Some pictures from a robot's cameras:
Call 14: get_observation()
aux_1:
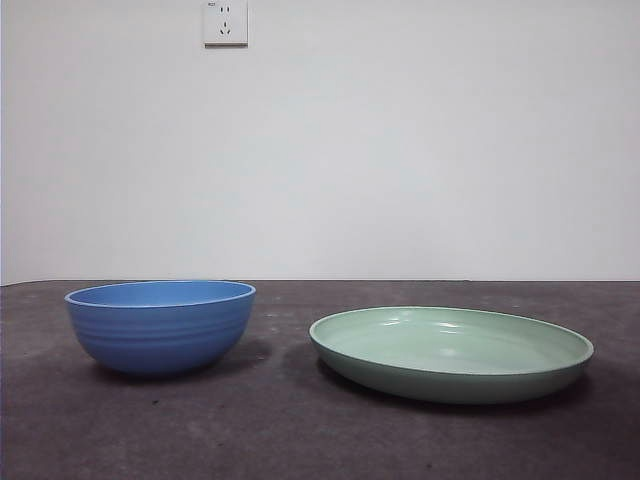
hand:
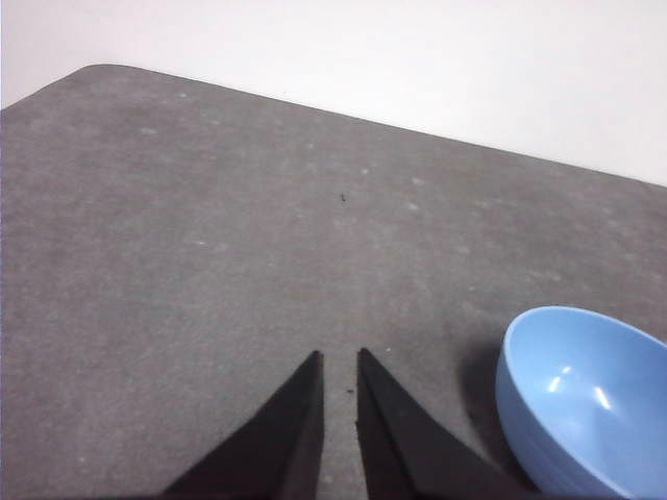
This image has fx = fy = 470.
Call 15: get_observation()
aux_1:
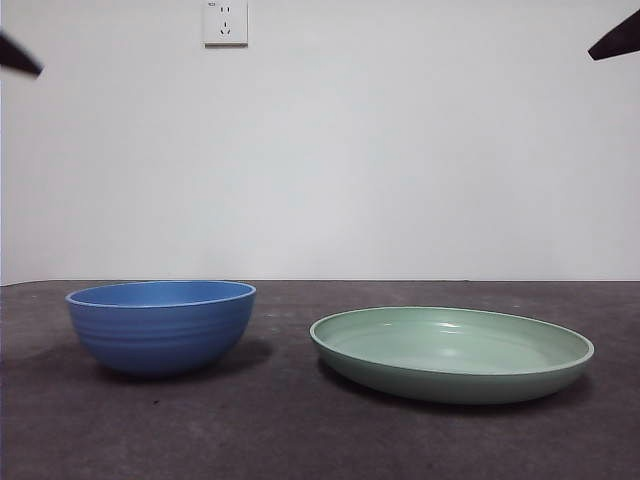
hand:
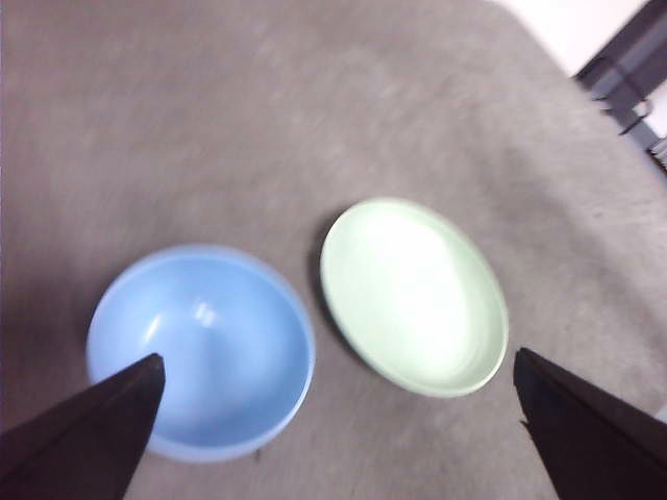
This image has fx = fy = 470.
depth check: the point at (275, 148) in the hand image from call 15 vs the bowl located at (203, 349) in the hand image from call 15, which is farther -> the point at (275, 148) in the hand image from call 15
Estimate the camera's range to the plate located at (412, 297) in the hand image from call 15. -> 45.6 centimeters
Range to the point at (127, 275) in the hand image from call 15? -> 29.7 centimeters
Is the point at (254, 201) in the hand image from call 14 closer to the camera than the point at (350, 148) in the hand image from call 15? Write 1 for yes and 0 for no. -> 1
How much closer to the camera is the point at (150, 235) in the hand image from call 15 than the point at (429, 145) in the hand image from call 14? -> 31.1 centimeters
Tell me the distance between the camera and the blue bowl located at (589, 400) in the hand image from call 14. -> 29.4 centimeters
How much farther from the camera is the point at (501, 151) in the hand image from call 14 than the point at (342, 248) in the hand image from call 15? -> 30.6 centimeters
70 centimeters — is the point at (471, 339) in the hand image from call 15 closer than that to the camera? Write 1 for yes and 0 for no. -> 1
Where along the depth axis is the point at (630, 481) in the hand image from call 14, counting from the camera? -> 25.2 centimeters
